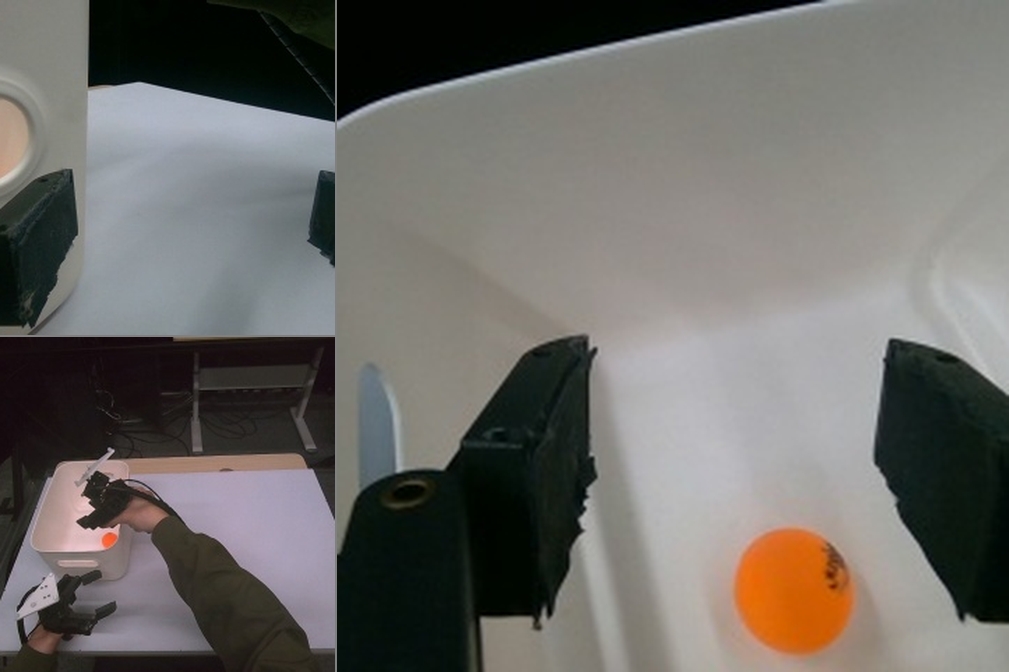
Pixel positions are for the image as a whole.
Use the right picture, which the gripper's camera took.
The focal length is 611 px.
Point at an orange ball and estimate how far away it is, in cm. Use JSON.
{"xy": [795, 589], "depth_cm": 21.5}
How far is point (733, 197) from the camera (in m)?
0.224
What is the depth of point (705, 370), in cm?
27.7
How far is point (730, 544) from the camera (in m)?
0.240
